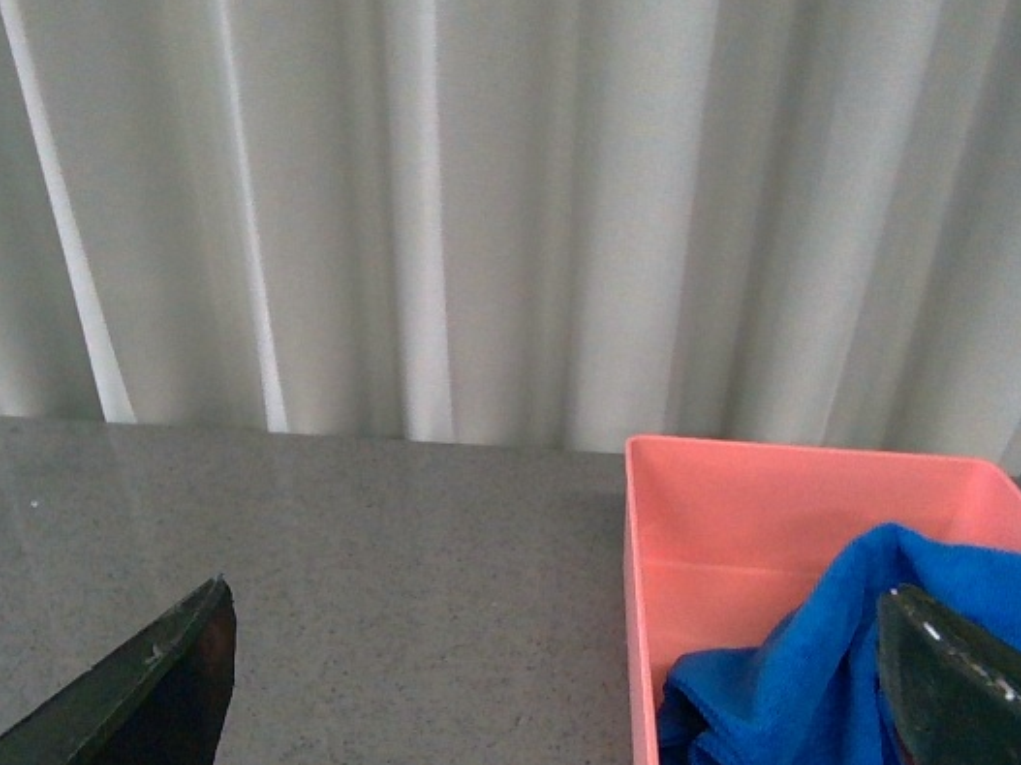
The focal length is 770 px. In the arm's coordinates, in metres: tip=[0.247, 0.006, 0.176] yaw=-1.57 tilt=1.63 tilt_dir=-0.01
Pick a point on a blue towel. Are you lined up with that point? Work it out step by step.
Blue towel: pixel (808, 734)
Spot straight below the gripper: below the image
Offset right in the image ≈ 0.160 m
Offset up in the image ≈ 0.206 m
Image right, in the arm's axes = (cos(yaw), sin(yaw)) = (cos(-1.57), sin(-1.57)) = (0.001, -1.000)
Image up, in the arm's axes = (-sin(yaw), cos(yaw)) = (1.000, 0.001)
Move = offset right × image right + offset up × image up = 0.160 × (0.001, -1.000) + 0.206 × (1.000, 0.001) = (0.206, -0.160) m
Goal = tip + move = (0.247, 0.006) + (0.206, -0.160) = (0.453, -0.154) m
Length of the move = √(0.206² + (-0.160)²) = 0.261 m
Lined up (within 0.02 m)? 0.261 ≥ 0.02, so no
